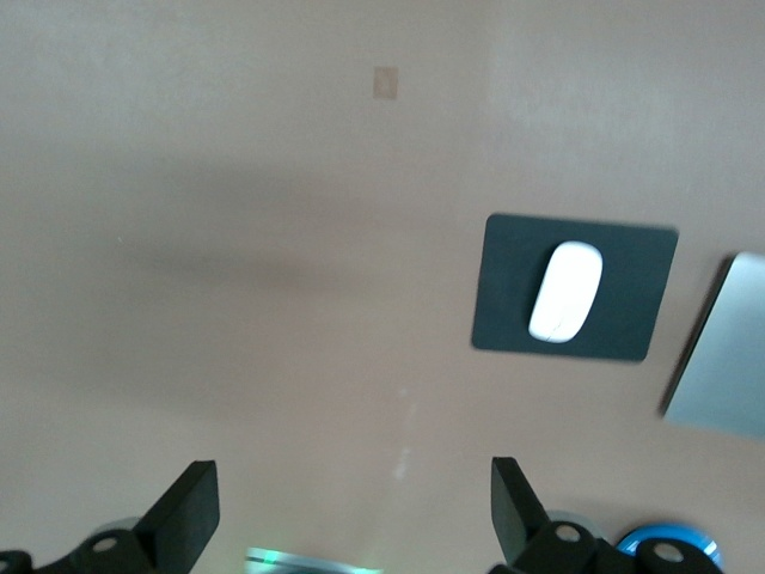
how to center the jaws on the white mouse? left or right, up or down, how much
212 millimeters to the right / 58 millimeters up
Advance the TCP 700 millimeters along its approach direction: would it remain short of the white mouse?
Nope
